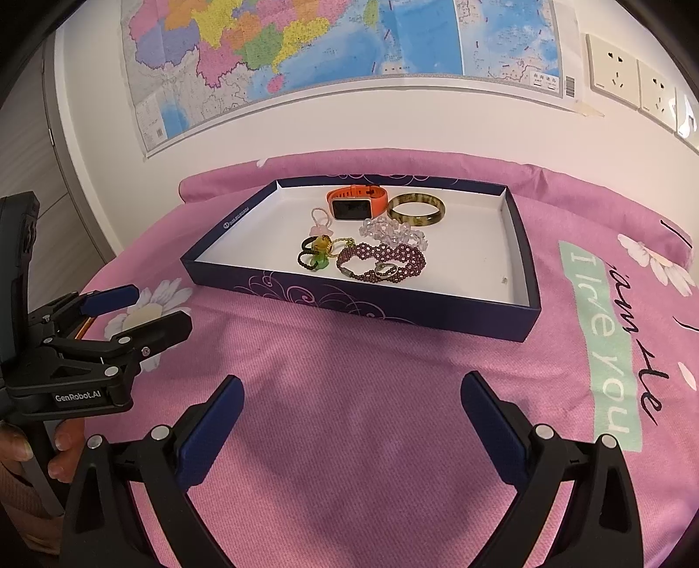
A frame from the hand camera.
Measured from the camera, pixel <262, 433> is 0.130 m away.
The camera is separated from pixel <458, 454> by 0.108 m.
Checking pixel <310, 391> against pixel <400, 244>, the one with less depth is pixel <310, 391>.
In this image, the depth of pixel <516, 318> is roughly 0.131 m.
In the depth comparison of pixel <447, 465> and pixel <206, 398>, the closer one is pixel <447, 465>.
